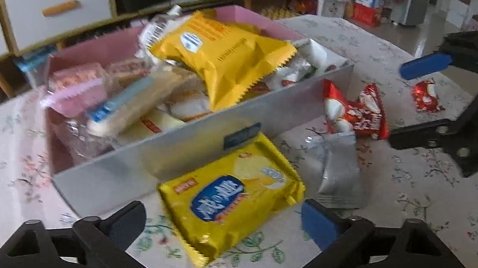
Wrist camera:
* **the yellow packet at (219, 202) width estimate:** 49mm
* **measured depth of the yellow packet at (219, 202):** 146mm
